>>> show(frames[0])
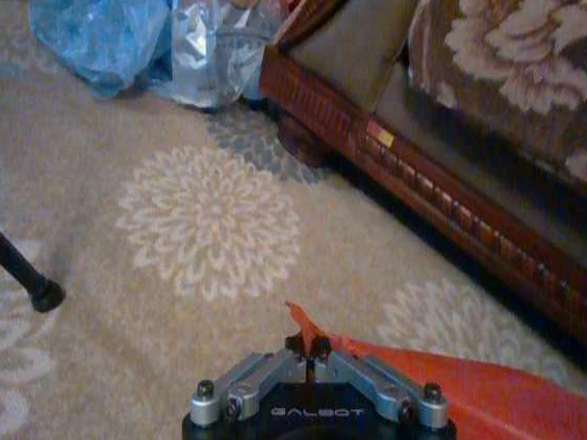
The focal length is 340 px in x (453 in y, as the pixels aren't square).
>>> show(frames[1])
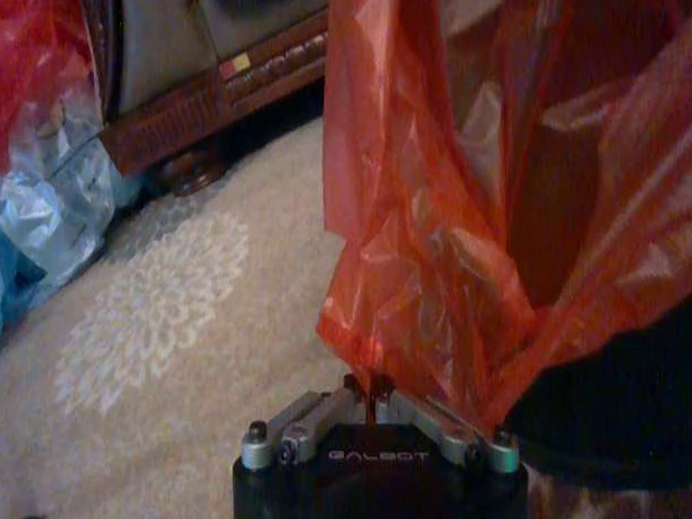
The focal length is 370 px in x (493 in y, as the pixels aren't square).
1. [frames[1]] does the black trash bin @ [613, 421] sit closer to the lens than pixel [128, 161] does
yes
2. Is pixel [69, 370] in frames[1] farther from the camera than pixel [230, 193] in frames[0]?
no
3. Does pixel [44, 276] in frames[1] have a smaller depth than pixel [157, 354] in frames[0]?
no
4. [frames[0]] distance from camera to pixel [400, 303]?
about 63.6 cm
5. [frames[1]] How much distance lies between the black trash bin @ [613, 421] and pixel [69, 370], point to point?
about 65.2 cm
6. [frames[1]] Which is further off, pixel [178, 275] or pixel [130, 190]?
pixel [130, 190]
